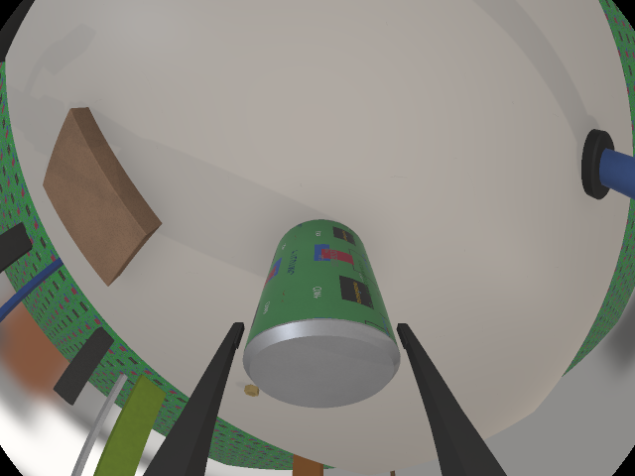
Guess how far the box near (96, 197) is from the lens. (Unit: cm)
14.1
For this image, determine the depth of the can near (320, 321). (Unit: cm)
8.1
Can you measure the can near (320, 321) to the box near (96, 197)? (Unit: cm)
21.4
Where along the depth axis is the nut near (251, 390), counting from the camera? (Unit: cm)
27.6
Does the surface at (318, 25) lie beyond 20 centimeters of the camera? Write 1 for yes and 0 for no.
0
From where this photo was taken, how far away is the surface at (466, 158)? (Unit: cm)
15.4
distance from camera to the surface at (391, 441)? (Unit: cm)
43.6
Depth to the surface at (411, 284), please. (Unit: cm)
20.4
